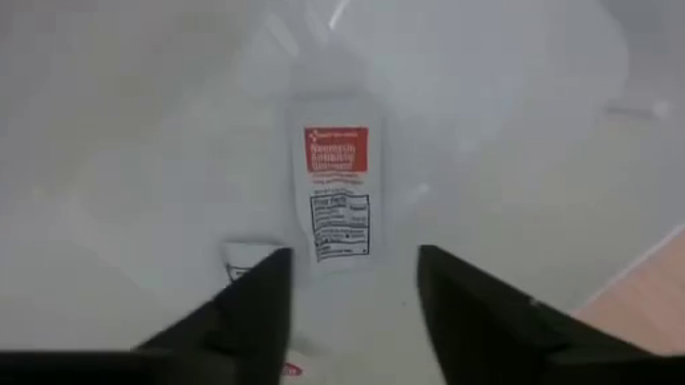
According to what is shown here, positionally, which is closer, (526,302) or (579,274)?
(526,302)

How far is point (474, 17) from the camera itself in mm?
135

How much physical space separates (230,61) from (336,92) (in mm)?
35

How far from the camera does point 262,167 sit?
0.143 m

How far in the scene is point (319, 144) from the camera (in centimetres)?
14.1

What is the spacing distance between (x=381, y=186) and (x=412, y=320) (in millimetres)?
54

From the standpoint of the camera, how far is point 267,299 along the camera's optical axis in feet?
0.246

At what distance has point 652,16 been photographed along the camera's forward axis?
13.7cm

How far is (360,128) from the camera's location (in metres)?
0.140

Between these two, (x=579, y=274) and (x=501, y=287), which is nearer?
(x=501, y=287)

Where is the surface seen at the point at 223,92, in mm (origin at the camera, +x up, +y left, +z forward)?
(32, 39, 136)

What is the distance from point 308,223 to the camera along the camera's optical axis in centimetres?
14.8

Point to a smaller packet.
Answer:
(242,263)

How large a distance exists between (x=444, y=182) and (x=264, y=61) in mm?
72

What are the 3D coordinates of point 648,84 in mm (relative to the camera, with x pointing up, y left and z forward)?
(35, -97, 143)

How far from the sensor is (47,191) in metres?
0.142

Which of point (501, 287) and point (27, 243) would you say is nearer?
point (501, 287)

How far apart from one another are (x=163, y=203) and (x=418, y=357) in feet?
0.365
